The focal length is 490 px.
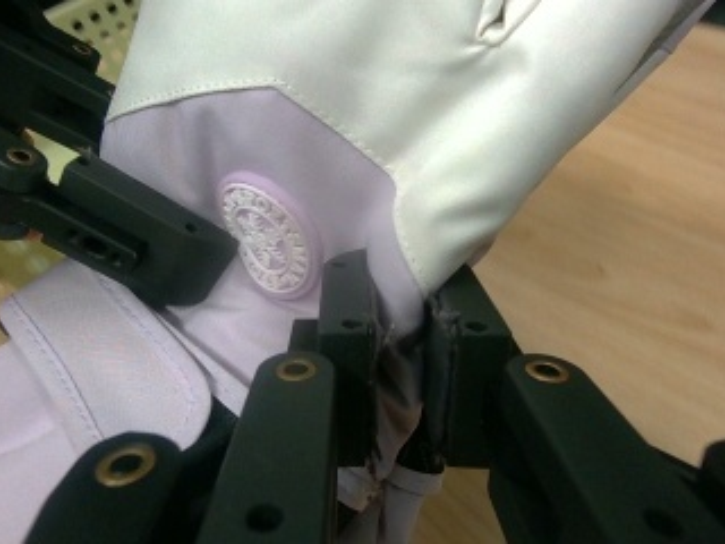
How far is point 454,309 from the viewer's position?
8.4 centimetres

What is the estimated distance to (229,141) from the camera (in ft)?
0.31

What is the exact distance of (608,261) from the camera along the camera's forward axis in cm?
26.0

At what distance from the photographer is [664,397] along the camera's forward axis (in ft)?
0.71

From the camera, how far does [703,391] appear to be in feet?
0.71

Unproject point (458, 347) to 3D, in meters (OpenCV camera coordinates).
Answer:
(0.015, 0.012, 0.078)

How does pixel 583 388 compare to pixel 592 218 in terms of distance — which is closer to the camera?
pixel 583 388

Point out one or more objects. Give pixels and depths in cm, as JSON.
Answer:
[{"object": "round lilac badge", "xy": [266, 239], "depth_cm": 10.2}]

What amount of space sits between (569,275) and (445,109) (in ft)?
0.65

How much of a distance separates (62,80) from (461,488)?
0.20 metres

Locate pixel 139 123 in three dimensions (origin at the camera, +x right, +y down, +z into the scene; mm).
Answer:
(-45, -30, 98)

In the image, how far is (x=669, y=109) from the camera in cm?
32.5

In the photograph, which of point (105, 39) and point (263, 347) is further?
point (105, 39)

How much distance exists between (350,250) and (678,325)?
0.666 feet

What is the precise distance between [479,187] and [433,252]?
0.01 meters

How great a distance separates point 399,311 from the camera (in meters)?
0.09

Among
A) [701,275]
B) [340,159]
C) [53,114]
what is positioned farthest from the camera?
[701,275]

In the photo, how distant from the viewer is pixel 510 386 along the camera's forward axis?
6.9 centimetres
